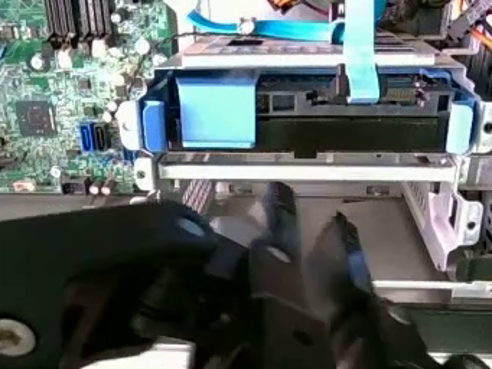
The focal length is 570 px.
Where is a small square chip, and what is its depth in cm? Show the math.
Pixel: (35, 114)
Edges: (18, 118), (54, 118)
Span in the image = 54 - 18 = 36 px
True span ≈ 2.3 cm
Depth = focal length * true span / span in the image = 570 * 2.3 / 36 = 36.4 cm
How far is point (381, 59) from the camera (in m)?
0.197
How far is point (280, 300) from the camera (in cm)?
10.4
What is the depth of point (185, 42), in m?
0.322
